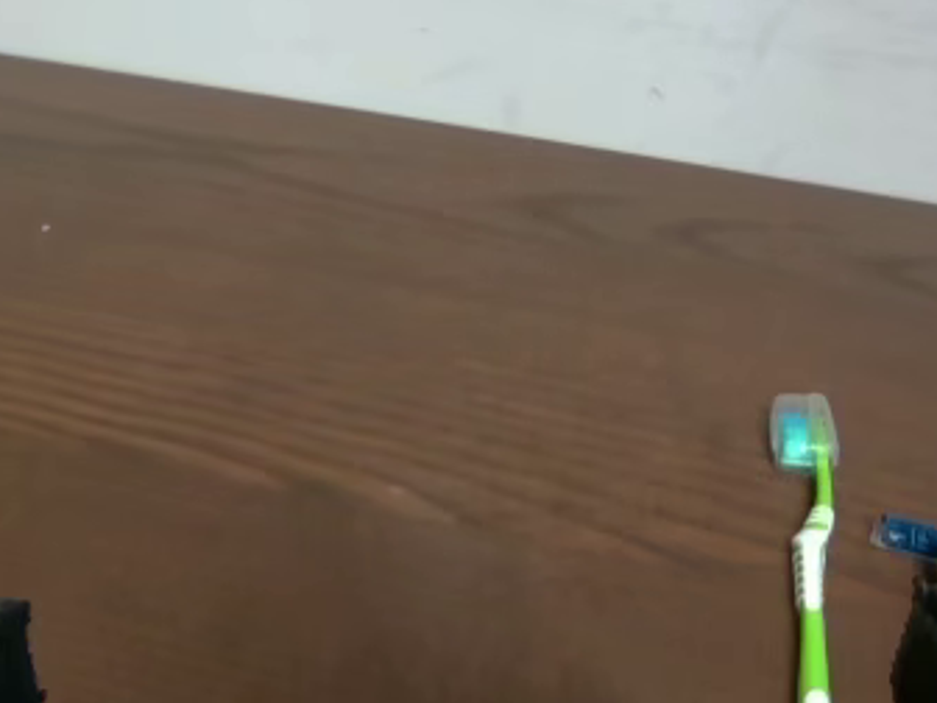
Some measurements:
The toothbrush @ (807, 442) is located 29.6cm from the end effector's fingertips.
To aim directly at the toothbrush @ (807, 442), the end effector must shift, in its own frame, down.
